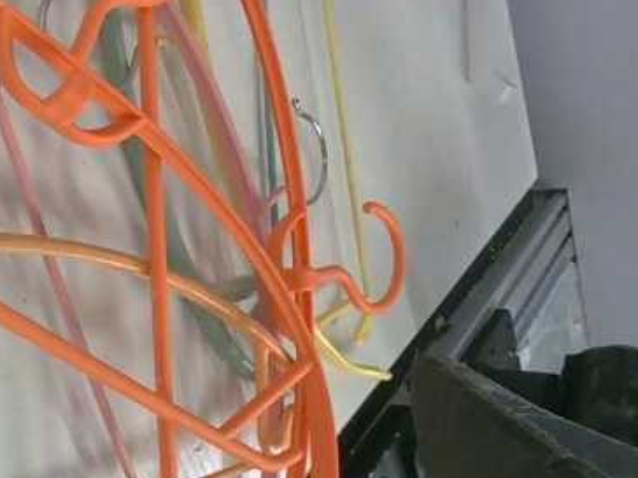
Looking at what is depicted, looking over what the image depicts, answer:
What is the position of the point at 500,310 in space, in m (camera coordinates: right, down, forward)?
(0.150, 0.062, 0.665)

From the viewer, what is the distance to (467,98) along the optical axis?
630mm

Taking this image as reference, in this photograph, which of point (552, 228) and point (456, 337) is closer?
point (456, 337)

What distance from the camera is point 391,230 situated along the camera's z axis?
1.398ft

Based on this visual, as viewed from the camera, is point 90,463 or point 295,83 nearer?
point 90,463

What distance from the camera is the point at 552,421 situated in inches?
4.41

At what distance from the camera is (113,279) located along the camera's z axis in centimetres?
31.3

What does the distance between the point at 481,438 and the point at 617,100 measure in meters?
0.711

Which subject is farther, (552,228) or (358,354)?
(552,228)

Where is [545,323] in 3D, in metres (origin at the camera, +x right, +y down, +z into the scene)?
(0.211, 0.081, 0.754)

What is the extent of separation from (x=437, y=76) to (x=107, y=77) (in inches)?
12.99

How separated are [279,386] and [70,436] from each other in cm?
8.9

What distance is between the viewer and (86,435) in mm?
297

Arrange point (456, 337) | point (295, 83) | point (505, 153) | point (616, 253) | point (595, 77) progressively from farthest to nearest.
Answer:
point (616, 253), point (595, 77), point (505, 153), point (456, 337), point (295, 83)

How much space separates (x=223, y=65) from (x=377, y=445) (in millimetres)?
270

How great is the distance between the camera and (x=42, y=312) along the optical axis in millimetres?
283

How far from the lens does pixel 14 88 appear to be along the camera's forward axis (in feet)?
0.773

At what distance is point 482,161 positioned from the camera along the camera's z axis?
2.150 feet

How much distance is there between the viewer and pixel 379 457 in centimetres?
49.5

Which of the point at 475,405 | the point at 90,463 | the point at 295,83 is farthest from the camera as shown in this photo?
the point at 295,83

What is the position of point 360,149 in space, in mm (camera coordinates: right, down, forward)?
(24, -56, 489)

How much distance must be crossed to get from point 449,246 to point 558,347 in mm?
256

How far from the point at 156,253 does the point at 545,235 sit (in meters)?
0.560
